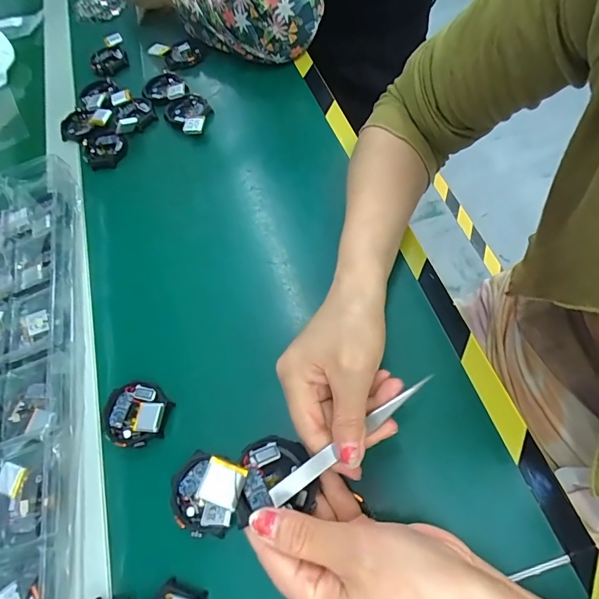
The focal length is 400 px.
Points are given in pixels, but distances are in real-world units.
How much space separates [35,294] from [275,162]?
27.7 cm

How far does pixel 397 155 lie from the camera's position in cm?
32.2

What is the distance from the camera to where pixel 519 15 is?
22.2 centimetres

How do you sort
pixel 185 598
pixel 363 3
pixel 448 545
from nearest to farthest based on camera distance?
pixel 448 545 → pixel 185 598 → pixel 363 3

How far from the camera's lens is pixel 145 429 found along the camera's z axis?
29.8cm

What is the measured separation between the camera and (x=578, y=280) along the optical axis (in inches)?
10.71

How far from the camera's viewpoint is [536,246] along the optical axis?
368mm

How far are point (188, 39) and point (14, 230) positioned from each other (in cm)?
32.6

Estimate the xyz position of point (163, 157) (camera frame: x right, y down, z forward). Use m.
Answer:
(-0.158, -0.164, 0.459)

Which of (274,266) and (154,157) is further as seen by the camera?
(154,157)

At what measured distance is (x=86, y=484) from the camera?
296mm

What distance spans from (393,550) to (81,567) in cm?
21.7

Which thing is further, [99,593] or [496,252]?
[496,252]

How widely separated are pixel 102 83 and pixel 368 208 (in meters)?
0.42

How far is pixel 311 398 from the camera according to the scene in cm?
23.6

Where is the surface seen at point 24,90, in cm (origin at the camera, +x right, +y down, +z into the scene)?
(-41.0, -31.2, 58.9)

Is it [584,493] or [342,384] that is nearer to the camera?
[342,384]

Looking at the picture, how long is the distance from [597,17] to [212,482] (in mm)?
296

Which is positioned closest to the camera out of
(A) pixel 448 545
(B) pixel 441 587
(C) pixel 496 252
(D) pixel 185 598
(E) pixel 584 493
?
(B) pixel 441 587

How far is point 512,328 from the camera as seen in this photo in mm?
428

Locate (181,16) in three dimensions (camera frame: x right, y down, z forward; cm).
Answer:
(-14.9, -35.9, 50.1)

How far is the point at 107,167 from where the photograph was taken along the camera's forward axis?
0.45 metres

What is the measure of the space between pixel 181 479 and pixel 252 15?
470 millimetres
